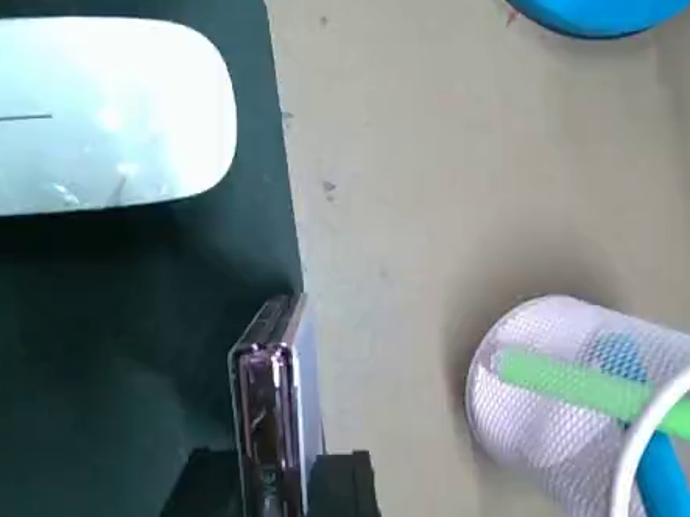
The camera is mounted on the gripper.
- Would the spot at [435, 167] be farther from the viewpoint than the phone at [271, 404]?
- yes
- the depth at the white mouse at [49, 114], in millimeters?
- 179 mm from the camera.
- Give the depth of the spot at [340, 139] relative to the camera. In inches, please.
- The depth is 9.2 in.
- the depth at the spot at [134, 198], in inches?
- Roughly 7.6 in.
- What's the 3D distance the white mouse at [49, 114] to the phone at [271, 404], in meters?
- Around 0.120 m, point to point.
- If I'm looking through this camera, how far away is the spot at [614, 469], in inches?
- 6.9 in.
